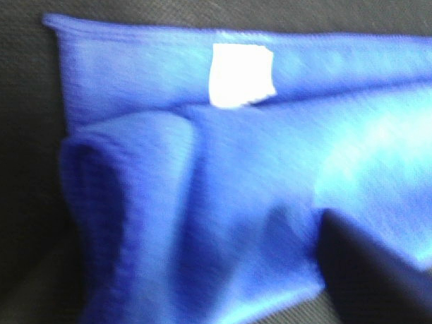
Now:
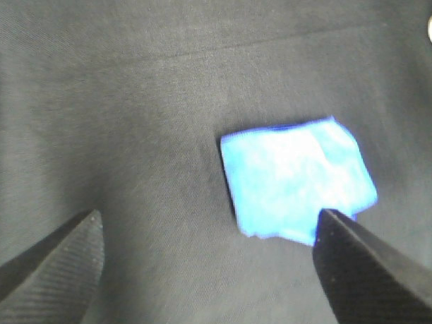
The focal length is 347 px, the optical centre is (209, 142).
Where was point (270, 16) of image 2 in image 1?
out of view
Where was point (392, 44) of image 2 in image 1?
out of view
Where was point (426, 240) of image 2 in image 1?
out of view
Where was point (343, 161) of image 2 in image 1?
out of view
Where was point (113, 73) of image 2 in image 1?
out of view
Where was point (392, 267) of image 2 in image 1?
on the gripper
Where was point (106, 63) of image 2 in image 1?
out of view
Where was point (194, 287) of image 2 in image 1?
out of view
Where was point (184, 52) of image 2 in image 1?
out of view
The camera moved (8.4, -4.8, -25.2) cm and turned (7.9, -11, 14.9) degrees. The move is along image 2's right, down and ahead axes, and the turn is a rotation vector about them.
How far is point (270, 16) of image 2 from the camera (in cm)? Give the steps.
Same point in image 1: out of view, so can't triangulate
Estimated depth: about 46.4 cm
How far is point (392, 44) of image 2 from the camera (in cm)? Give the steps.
Same point in image 1: out of view, so can't triangulate
Estimated depth: about 51.6 cm
